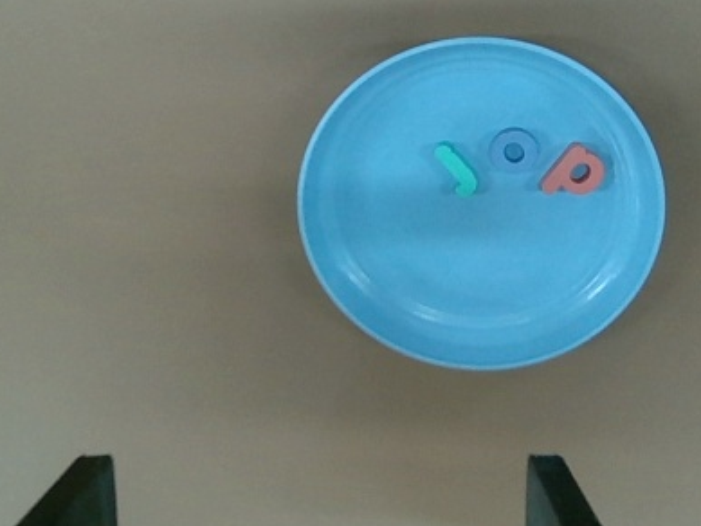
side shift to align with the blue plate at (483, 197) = 7.4 cm right
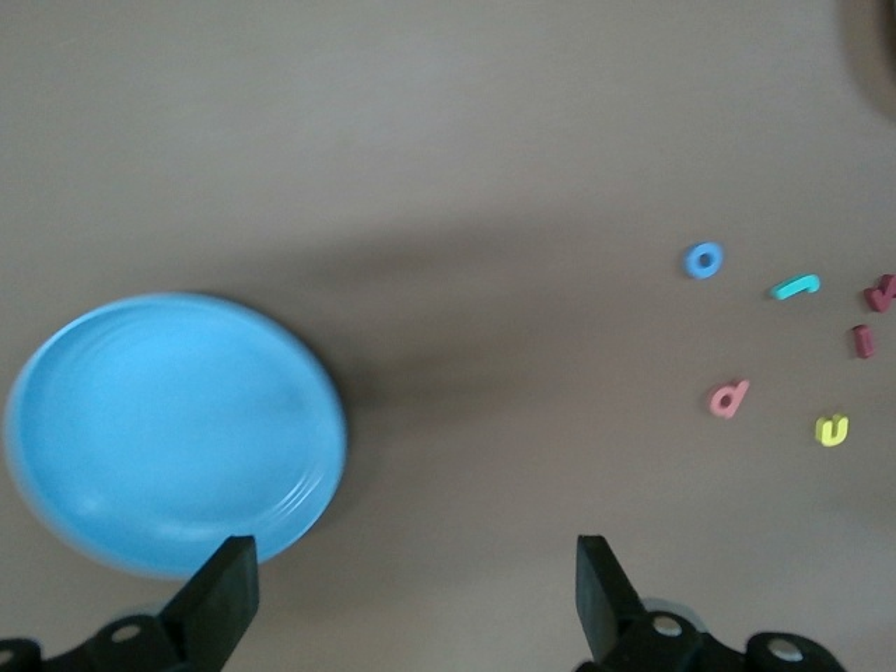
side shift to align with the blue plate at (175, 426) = 17.3 cm left
